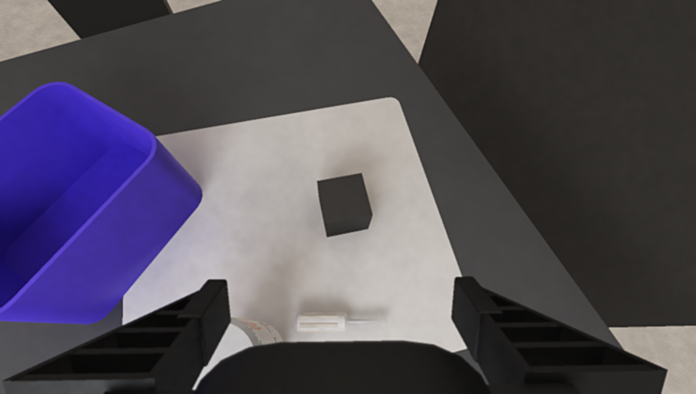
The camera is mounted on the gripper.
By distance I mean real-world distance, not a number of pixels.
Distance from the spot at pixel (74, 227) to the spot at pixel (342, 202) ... 0.31 m
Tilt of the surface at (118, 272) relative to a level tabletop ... 90 degrees
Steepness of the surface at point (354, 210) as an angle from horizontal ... 0 degrees
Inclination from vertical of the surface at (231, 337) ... 90 degrees
